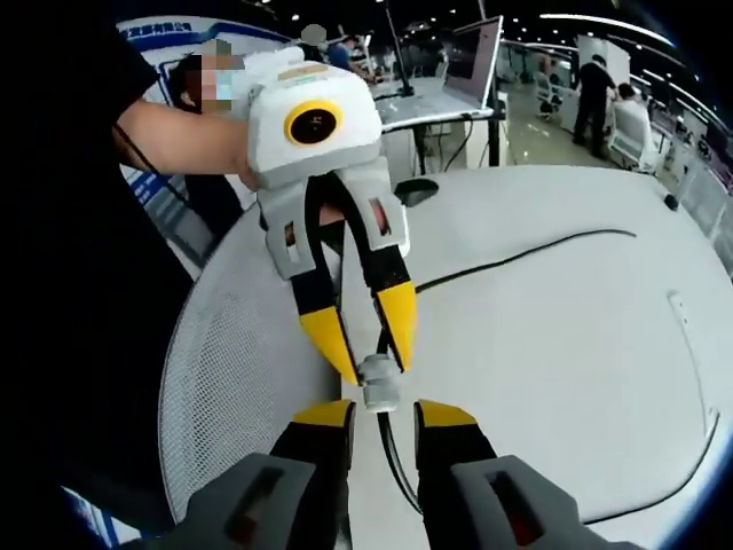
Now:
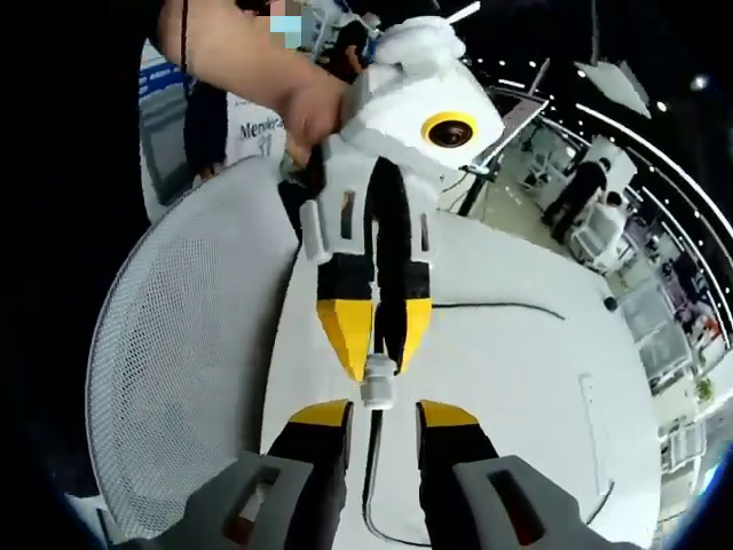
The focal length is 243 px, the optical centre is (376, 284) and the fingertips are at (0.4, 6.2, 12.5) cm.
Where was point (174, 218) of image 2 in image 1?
[204, 282]
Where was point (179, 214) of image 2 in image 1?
[207, 278]
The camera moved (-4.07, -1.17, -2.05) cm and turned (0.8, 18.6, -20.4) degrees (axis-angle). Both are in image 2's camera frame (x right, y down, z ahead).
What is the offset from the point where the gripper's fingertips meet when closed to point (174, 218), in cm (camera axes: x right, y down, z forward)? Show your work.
Same point in image 1: (204, 282)
Lens distortion: too large to triangulate
Depth by eye ≈ 17.3 cm
Right of the camera ≈ -20.1 cm
Down from the camera ≈ -6.6 cm
Offset = (right, down, depth) - fingertips = (-20.1, -6.6, 17.3) - (0.4, 6.2, 12.5) = (-20.5, -12.8, 4.8) cm
Between the fingers? no
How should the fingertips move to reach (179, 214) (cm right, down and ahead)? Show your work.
Same point in image 1: (207, 278)
Lens distortion: too large to triangulate
Depth by eye ≈ 17.8 cm
Right of the camera ≈ -20.0 cm
Down from the camera ≈ -7.0 cm
Offset = (right, down, depth) - fingertips = (-20.0, -7.0, 17.8) - (0.4, 6.2, 12.5) = (-20.4, -13.2, 5.3) cm
Between the fingers? no
